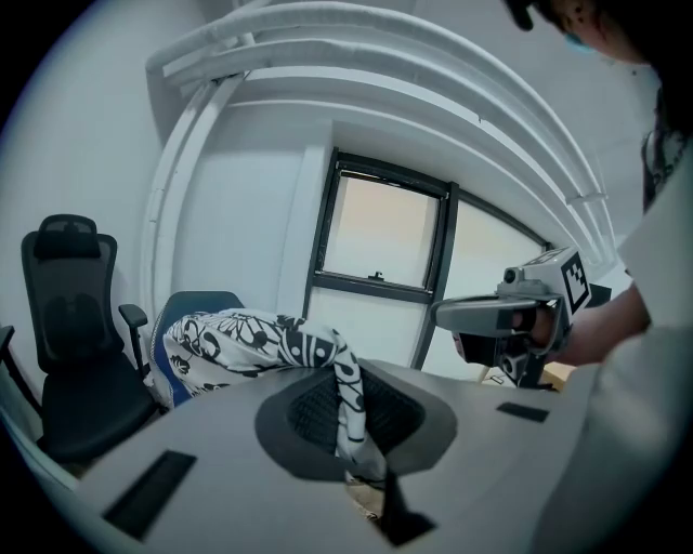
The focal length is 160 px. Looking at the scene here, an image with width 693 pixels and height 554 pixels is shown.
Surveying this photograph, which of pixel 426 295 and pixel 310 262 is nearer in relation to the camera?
pixel 310 262

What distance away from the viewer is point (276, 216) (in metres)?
0.74

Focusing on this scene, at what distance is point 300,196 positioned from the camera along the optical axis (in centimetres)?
72.2

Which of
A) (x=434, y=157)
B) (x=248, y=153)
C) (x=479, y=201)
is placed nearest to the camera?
(x=248, y=153)

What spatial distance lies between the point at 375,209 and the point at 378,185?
185mm

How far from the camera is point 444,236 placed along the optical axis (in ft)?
3.50

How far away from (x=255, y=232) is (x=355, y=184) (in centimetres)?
75.5

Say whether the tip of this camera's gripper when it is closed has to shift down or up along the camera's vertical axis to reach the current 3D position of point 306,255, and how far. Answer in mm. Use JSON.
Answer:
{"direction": "up", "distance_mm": 168}

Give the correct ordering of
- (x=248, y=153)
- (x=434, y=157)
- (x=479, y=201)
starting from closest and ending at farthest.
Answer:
(x=248, y=153) → (x=434, y=157) → (x=479, y=201)

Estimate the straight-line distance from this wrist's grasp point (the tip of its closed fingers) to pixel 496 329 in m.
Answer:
0.13

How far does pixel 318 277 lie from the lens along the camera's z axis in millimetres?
1054

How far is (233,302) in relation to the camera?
0.64 metres

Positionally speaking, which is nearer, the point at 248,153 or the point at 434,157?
the point at 248,153

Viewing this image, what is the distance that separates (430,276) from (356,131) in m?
1.07

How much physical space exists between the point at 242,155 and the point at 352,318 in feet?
4.10

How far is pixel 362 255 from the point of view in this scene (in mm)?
1132

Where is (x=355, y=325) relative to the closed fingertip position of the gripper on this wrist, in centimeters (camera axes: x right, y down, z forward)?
(5.2, 30.2, 104.7)

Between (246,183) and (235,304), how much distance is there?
623 millimetres

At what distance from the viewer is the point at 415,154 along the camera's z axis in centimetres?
85.6

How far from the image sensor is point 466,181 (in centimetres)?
95.5

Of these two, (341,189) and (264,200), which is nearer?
(264,200)

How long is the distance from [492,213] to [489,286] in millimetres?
651

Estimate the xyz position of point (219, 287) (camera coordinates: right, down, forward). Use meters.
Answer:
(-0.695, 0.059, 0.754)

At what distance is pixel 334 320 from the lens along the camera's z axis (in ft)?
3.75

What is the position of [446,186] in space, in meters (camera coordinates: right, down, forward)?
(0.759, -0.690, 1.047)

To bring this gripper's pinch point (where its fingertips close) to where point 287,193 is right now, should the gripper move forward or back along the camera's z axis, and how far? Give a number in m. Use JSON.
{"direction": "forward", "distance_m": 0.623}

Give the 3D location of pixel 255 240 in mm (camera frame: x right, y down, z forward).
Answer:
(-462, -179, 745)
